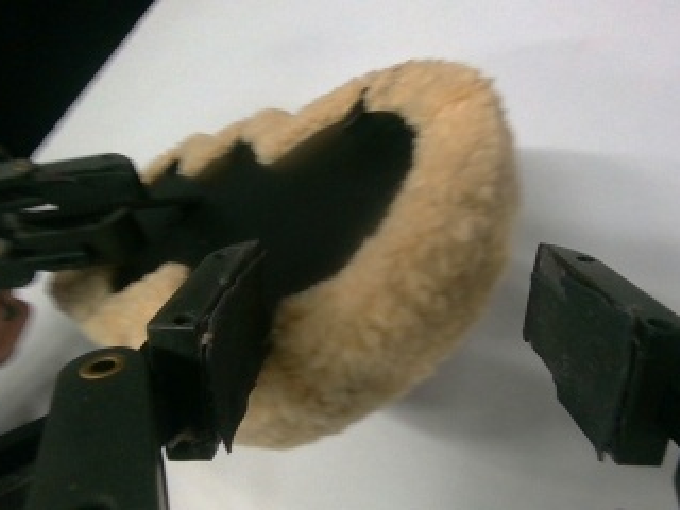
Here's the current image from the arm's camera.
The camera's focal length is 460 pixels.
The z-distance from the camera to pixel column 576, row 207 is 18.8 cm.
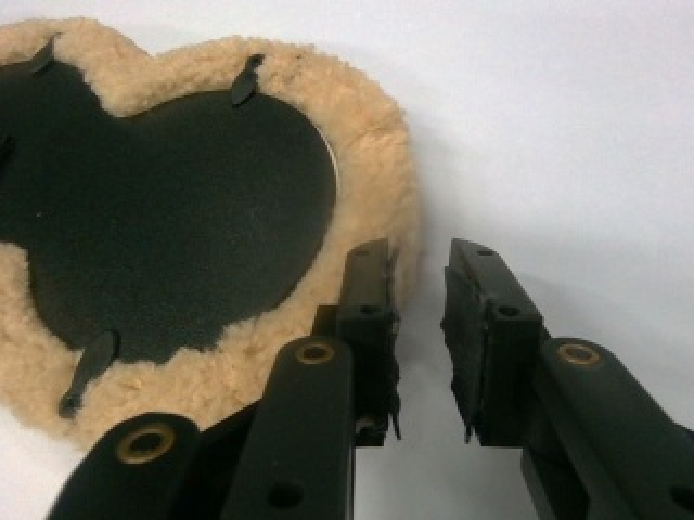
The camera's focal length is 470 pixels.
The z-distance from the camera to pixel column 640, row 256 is 12.7 cm.
